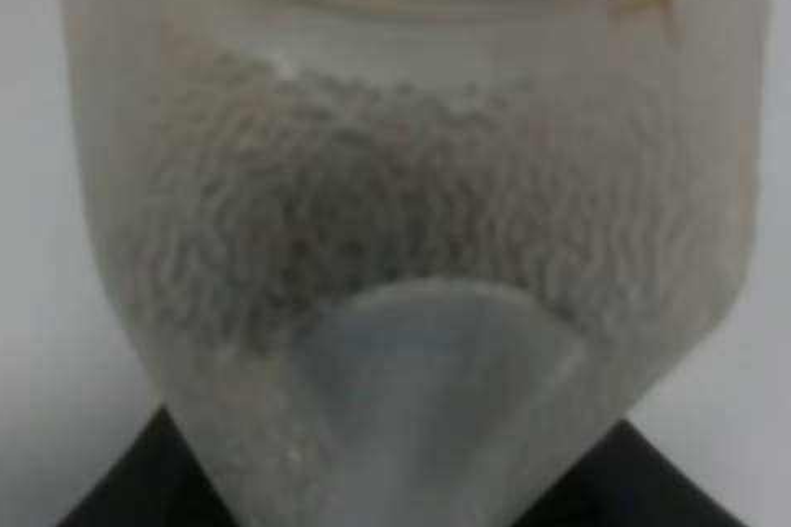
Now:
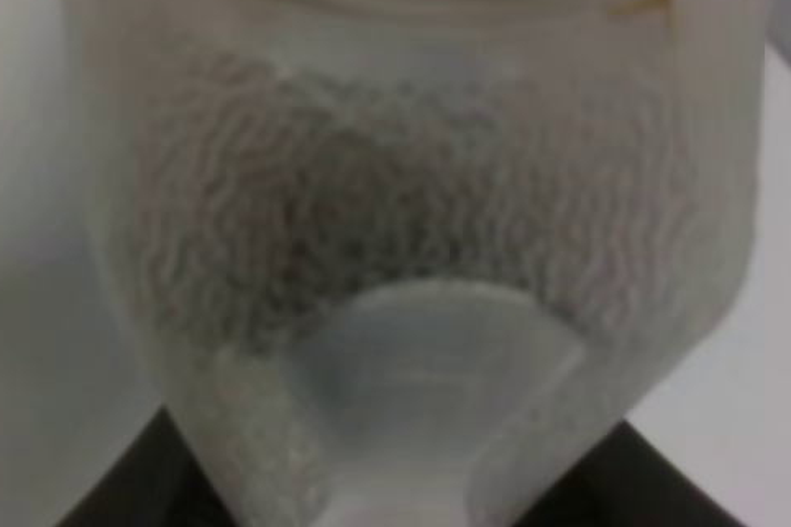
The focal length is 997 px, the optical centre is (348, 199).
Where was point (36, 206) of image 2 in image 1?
out of view
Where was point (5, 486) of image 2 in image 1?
out of view
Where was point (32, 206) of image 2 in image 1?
out of view
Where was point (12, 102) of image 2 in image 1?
out of view
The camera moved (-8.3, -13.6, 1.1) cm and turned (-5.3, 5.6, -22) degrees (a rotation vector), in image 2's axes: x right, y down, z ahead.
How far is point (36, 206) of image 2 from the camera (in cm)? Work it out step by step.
Same point in image 1: out of view, so can't triangulate
Depth ≈ 27.3 cm
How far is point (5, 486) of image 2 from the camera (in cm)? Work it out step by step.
Same point in image 1: out of view, so can't triangulate
Depth ≈ 23.5 cm
